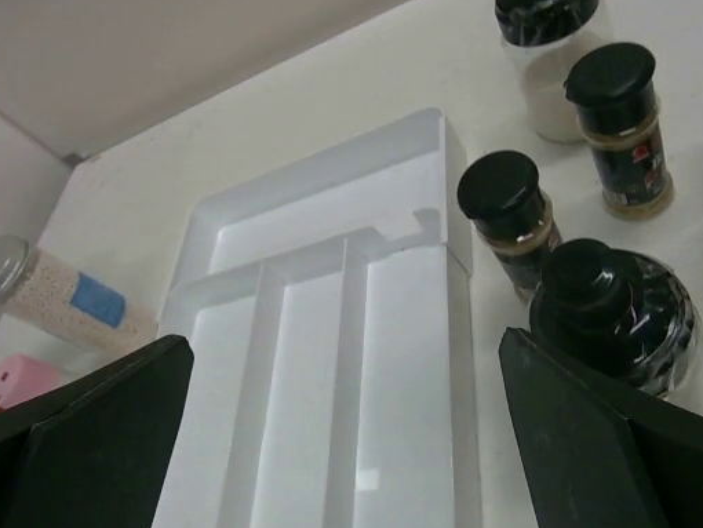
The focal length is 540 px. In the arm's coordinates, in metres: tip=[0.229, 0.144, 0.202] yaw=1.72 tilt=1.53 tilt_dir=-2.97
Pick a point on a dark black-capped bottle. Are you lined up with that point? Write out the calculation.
Dark black-capped bottle: pixel (609, 306)
Spot straight below the gripper: (541, 498)
Offset right in the picture ≈ 0.064 m
Offset up in the picture ≈ 0.023 m
Picture right, in the arm's axes = (cos(yaw), sin(yaw)) = (cos(1.72), sin(1.72)) = (-0.149, 0.989)
Picture up, in the arm's axes = (-sin(yaw), cos(yaw)) = (-0.989, -0.149)
Move = offset right × picture right + offset up × picture up = 0.064 × (-0.149, 0.989) + 0.023 × (-0.989, -0.149) = (-0.032, 0.060) m
Target = tip + move = (0.229, 0.144) + (-0.032, 0.060) = (0.197, 0.204) m
Distance to move = √((-0.032)² + 0.060²) = 0.068 m
Lined up (within 0.02 m)? 0.068 ≥ 0.02, so no
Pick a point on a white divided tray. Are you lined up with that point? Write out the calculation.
White divided tray: pixel (324, 474)
Spot straight below the gripper: (541, 498)
Offset right in the picture ≈ -0.135 m
Offset up in the picture ≈ 0.033 m
Picture right, in the arm's axes = (cos(yaw), sin(yaw)) = (cos(1.72), sin(1.72)) = (-0.149, 0.989)
Picture up, in the arm's axes = (-sin(yaw), cos(yaw)) = (-0.989, -0.149)
Move = offset right × picture right + offset up × picture up = -0.135 × (-0.149, 0.989) + 0.033 × (-0.989, -0.149) = (-0.013, -0.138) m
Target = tip + move = (0.229, 0.144) + (-0.013, -0.138) = (0.216, 0.006) m
Distance to move = √((-0.013)² + (-0.138)²) = 0.139 m
Lined up (within 0.02 m)? 0.139 ≥ 0.02, so no
